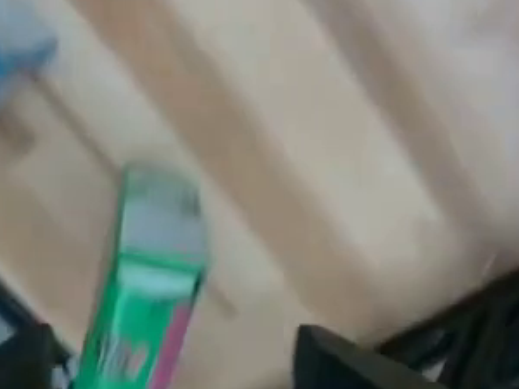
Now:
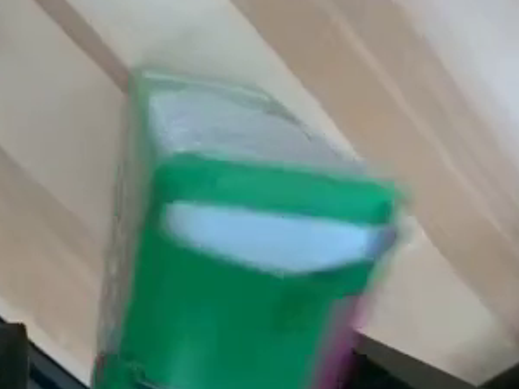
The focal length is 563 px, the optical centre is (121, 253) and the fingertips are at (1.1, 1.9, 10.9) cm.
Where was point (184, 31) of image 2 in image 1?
[148, 147]
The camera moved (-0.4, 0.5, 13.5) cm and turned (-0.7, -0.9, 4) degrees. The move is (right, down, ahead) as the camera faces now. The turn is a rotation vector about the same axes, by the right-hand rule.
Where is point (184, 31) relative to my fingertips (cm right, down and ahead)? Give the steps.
Same point in image 1: (148, 147)
Lens distortion: small
Corrected for the turn = (148, 147) rotated by (0.7, 0.9, -4) degrees = (149, 138)
Disparity in y = 138 - 31 = 107 px
Pixels from centre = 138 - 253 = -115 px
Depth = (focal length × move down - pixels from centre × move ahead) / disparity = (563 × 0.5 - (-115) × 13.5) / 107 = (281.5 - (-1552.5)) / 107 = 1834 / 107 = 17.1 cm
Right of the camera = (x - centre x) × depth / focal length = (184 - 121) × 17.1 / 563 = 1.9 cm
Down from the camera = (y - centre y) × depth / focal length = (31 - 253) × 17.1 / 563 = -6.7 cm
From the fingertips = (right, down, depth) - fingertips = (1.9, -6.7, 17.1) - (1.1, 1.9, 10.9) = (0.8, -8.6, 6.2) cm
If I closed now, would that point be between the fingertips? no
